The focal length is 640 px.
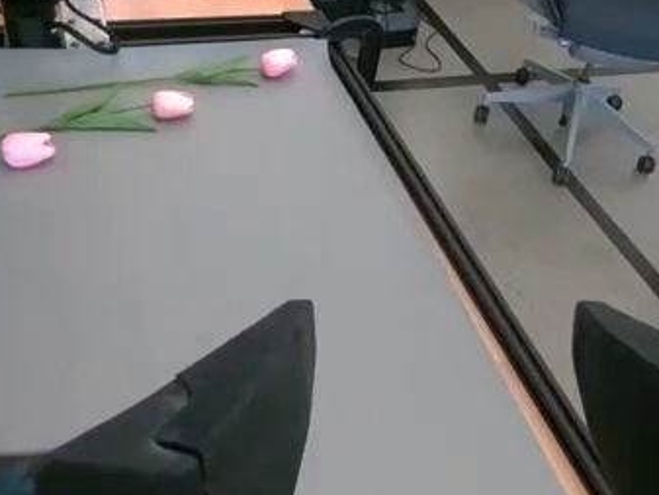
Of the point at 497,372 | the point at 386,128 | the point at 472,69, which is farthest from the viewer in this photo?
the point at 472,69

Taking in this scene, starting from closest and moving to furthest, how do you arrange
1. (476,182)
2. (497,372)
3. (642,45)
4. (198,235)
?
1. (497,372)
2. (198,235)
3. (642,45)
4. (476,182)

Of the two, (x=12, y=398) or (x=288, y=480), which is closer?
(x=288, y=480)

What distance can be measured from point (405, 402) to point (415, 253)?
0.169 meters

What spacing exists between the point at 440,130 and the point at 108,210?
5.646 ft

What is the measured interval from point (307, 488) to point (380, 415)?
3.24 inches

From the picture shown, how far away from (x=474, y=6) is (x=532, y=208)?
1.371 meters

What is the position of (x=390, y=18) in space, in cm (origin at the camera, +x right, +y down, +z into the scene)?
(24.5, -91.5, 247.5)

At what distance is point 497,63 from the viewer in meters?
2.569

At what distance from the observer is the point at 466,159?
2100 mm

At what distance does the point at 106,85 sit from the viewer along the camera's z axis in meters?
0.758

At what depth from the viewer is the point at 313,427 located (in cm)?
50.4

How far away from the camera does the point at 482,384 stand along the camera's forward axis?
548 mm

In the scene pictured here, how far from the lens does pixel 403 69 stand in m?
2.438

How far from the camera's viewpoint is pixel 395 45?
2545 millimetres

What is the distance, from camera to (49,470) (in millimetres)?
38

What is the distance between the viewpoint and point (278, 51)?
0.808m

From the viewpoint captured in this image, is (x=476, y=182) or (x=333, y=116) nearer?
(x=333, y=116)

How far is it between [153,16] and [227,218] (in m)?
0.372

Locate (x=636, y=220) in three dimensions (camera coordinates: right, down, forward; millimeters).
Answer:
(1012, -90, 1998)

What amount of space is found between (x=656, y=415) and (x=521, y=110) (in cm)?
243.8

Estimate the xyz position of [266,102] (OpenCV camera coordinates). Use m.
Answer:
(-0.075, -0.178, 0.780)

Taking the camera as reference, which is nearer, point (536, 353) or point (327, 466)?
point (327, 466)
